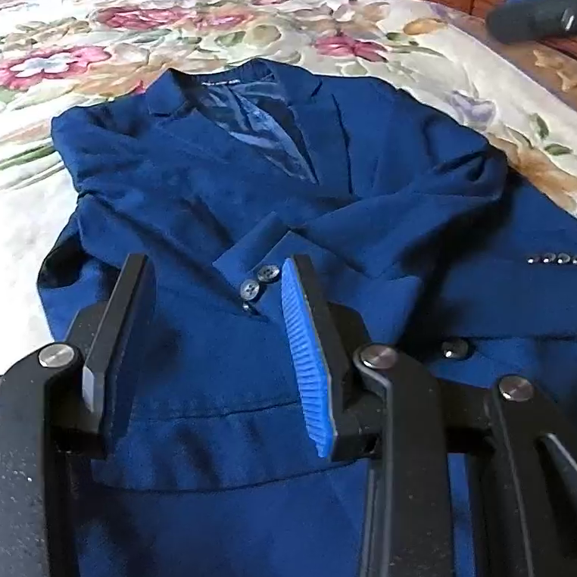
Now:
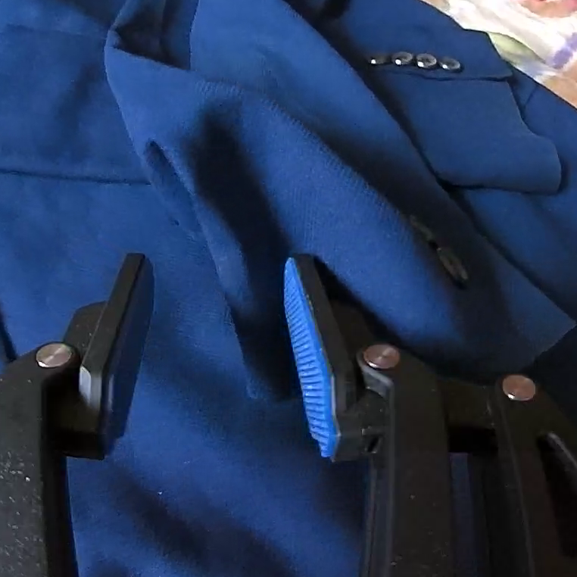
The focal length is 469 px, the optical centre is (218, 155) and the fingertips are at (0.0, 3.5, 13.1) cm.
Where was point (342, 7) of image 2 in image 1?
[506, 218]
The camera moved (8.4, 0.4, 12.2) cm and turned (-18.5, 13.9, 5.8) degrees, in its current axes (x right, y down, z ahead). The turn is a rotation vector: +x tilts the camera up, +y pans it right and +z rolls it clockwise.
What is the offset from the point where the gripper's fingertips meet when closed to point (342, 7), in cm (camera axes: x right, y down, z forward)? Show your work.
Same point in image 1: (506, 218)
Lens distortion: too large to triangulate
Estimated depth ~ 27.6 cm
Right of the camera ~ 7.8 cm
Down from the camera ~ -9.3 cm
Offset = (right, down, depth) - fingertips = (7.8, -9.3, 27.6) - (0.0, 3.5, 13.1) = (7.8, -12.8, 14.5) cm
Between the fingers? no
